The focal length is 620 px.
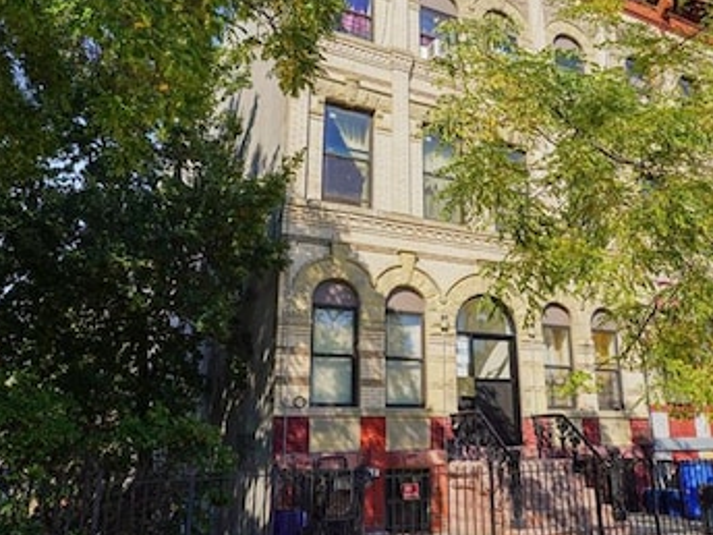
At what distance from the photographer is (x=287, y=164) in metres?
12.8

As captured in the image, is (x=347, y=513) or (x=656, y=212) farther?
(x=347, y=513)

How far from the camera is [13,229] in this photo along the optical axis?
38.6ft

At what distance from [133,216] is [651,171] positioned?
9249mm

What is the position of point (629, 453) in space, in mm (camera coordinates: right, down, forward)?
(6597, 4455, 14591)

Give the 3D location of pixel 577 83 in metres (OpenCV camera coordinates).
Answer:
(2.32, -1.93, 6.22)

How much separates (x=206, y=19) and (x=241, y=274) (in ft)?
21.9

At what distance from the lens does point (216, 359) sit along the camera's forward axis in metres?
15.1

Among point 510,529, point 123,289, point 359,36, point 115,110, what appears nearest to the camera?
point 115,110

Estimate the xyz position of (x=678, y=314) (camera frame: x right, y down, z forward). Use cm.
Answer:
(322, 46, 591)

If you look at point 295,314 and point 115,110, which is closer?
point 115,110

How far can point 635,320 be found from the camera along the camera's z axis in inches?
249

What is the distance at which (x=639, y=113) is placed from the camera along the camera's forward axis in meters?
5.93

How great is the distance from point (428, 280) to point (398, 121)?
12.5 feet

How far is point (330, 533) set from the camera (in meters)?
9.91

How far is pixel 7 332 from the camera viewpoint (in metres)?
12.4

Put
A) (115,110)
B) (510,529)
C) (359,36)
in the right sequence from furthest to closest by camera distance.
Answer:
1. (359,36)
2. (510,529)
3. (115,110)

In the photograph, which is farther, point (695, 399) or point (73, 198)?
point (73, 198)

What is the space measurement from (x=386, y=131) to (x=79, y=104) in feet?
20.4

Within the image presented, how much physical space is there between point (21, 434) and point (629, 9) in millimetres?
18145

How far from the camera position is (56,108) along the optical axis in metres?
9.95

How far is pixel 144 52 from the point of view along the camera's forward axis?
19.0ft

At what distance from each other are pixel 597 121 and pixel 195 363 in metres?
9.77
